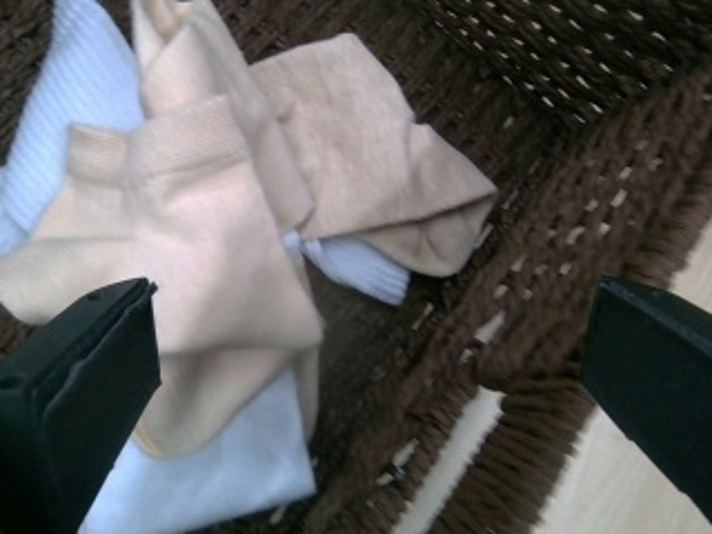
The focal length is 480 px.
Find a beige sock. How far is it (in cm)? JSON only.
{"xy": [401, 192], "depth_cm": 19.5}
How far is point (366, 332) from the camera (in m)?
0.207
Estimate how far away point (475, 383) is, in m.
0.147
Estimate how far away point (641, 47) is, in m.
0.185
